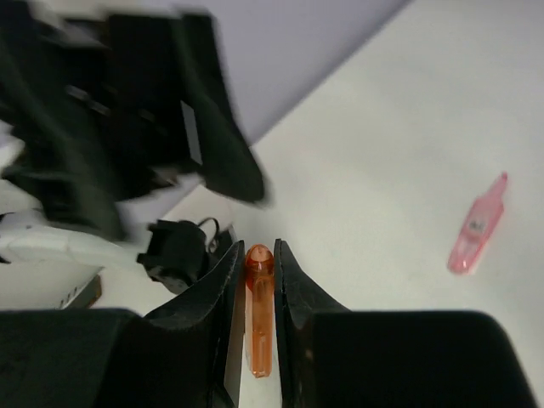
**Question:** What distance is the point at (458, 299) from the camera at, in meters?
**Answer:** 0.317 m, roughly.

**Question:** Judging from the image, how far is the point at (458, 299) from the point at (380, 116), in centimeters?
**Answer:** roughly 28.4 cm

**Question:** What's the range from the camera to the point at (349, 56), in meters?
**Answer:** 0.630 m, roughly.

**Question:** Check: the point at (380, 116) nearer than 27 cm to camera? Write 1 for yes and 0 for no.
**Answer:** 0

